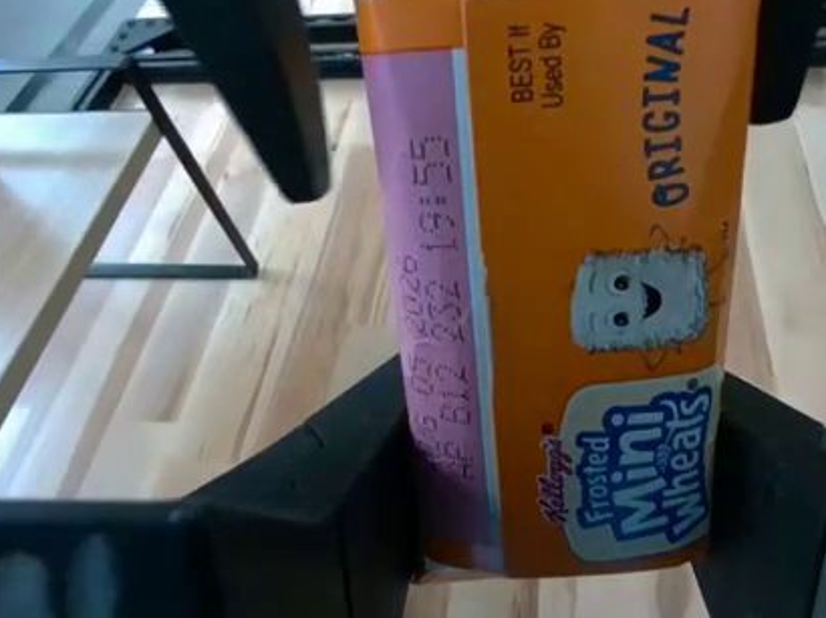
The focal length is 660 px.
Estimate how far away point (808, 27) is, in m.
0.071
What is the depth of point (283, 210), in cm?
50.0
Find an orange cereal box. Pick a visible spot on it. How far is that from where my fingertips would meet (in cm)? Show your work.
Where the fingertips would meet: at (552, 375), depth ≈ 11.0 cm
Orange cereal box: at (557, 41), depth ≈ 5.8 cm
Forward = object depth - fingertip depth = 5.8 - 11.0 = -5.2 cm
Right of the fingertips ≈ -0.4 cm
Down from the fingertips ≈ -3.9 cm
Total distance = √(forward² + right² + down²) = √((-5.2)² + (-0.4)² + (-3.9)²) = 6.5 cm
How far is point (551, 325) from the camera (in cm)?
6.6
